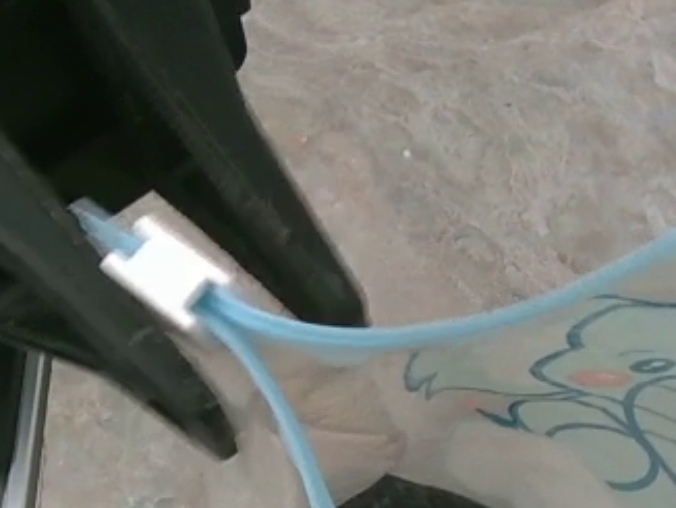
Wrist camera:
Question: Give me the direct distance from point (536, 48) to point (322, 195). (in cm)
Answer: 17.6 centimeters.

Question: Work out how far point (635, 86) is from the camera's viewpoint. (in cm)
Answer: 50.3 centimeters.

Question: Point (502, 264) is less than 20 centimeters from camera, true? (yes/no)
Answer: No.

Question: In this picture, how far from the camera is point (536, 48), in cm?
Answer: 53.3 centimeters.

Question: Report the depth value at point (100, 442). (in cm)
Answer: 39.4 centimeters.

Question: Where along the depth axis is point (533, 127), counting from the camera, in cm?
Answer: 49.1 centimeters.

